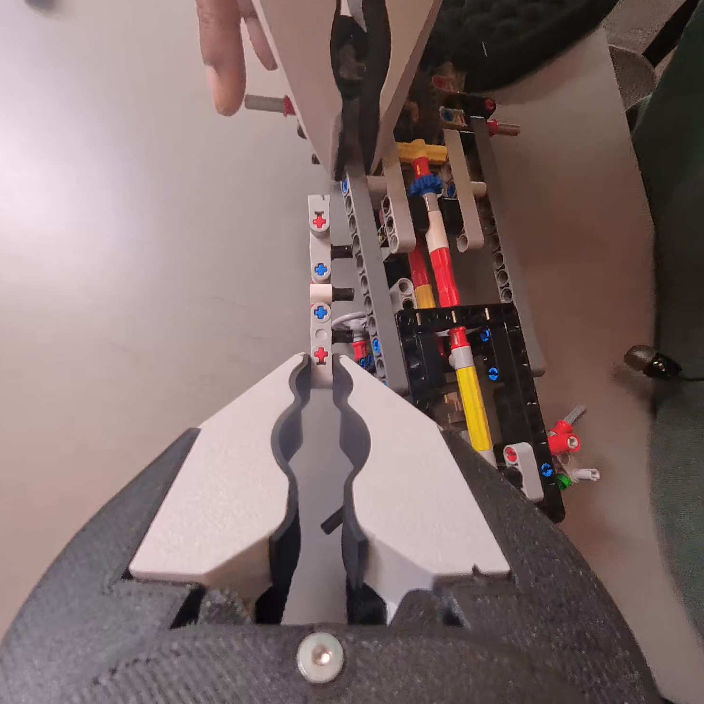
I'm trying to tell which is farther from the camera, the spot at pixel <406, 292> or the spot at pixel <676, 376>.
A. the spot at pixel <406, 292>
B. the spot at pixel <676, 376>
B. the spot at pixel <676, 376>
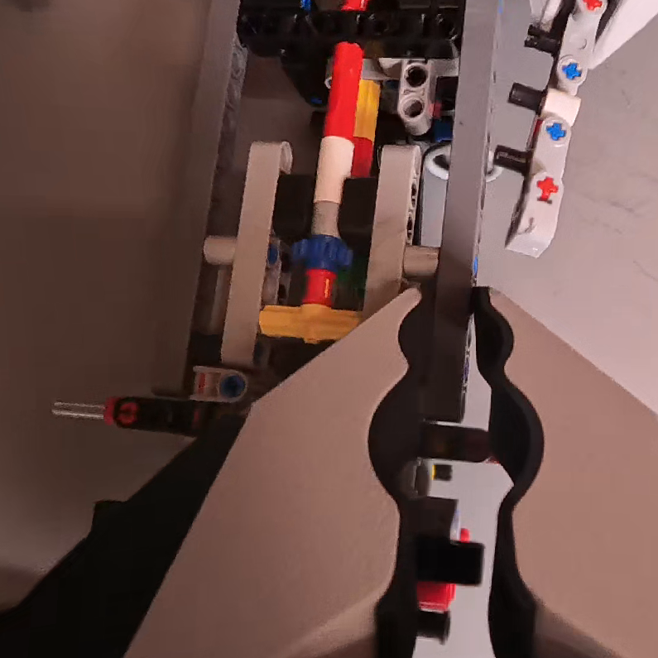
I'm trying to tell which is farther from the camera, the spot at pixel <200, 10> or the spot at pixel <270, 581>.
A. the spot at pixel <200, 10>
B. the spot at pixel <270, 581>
A. the spot at pixel <200, 10>
